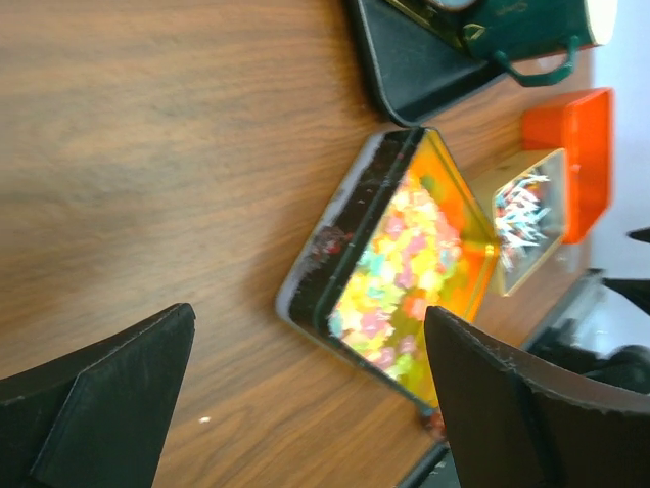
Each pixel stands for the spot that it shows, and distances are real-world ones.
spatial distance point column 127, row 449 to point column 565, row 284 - 752 mm
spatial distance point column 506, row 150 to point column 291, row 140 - 329 mm
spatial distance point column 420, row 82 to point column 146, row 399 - 340 mm
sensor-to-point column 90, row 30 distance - 189 mm
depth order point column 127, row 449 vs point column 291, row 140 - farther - point column 291, row 140
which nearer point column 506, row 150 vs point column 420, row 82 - point column 420, row 82
